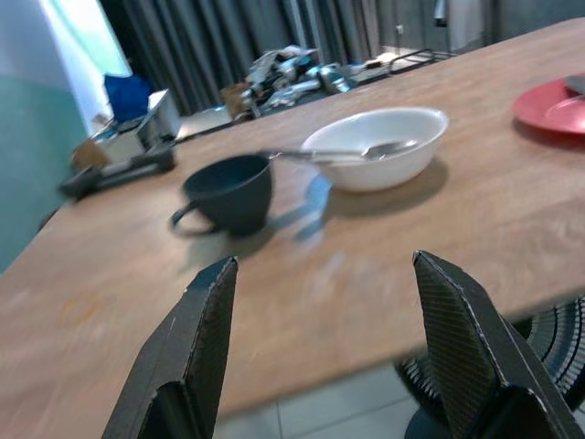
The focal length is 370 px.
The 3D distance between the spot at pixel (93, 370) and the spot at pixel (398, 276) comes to 23.2cm.
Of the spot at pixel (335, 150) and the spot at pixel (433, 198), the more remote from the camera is the spot at pixel (335, 150).
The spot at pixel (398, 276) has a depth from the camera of 26.7cm.
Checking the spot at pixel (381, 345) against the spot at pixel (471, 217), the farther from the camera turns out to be the spot at pixel (471, 217).
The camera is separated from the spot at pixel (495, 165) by 35.7cm.
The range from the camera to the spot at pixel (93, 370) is 27.2cm.
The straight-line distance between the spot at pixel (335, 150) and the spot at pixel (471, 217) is 19.9cm.
